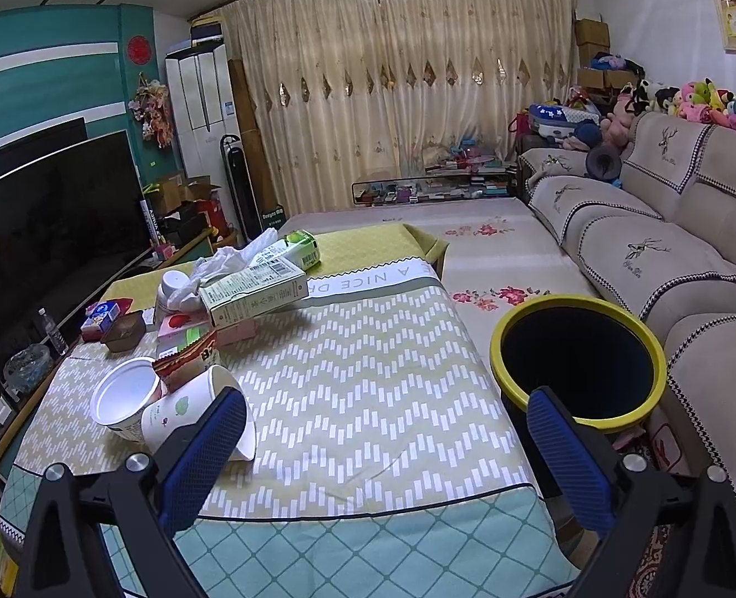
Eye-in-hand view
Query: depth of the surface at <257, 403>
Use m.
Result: Roughly 0.305 meters from the viewpoint.
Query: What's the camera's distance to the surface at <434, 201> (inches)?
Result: Roughly 97.3 inches.
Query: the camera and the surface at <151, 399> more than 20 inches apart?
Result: No.
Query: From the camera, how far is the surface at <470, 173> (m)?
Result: Somewhere near 2.436 meters.
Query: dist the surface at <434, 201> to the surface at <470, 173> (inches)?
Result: Close to 14.7 inches.
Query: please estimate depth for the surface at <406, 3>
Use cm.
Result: Approximately 196.6 centimeters.
